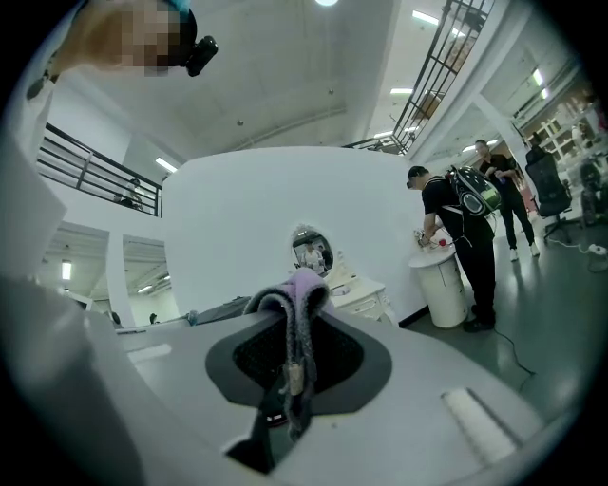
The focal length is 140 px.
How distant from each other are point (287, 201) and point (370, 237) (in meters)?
1.09

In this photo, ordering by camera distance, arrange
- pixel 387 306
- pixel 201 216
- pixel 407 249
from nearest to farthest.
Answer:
1. pixel 387 306
2. pixel 407 249
3. pixel 201 216

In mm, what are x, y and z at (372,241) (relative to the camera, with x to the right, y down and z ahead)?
(808, 34, 1578)

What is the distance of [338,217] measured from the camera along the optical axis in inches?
65.35

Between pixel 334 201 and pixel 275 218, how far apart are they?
30.02 inches

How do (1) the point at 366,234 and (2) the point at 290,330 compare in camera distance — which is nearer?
(2) the point at 290,330

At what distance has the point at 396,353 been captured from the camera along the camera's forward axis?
0.04m

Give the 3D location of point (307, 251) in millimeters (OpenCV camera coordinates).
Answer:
(45, 146, 1685)

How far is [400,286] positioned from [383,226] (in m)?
0.74

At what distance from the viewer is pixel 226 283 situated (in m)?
1.69

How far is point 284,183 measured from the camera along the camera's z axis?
1.81 meters

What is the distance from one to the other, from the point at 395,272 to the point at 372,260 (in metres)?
0.33

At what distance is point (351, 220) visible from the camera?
64.62 inches

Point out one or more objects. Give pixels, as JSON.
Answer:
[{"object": "cloth", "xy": [302, 286]}]

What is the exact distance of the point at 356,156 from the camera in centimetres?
178.3

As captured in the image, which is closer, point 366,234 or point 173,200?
point 366,234

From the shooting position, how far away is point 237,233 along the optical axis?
1.77 meters

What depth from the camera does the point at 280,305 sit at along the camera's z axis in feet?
0.29
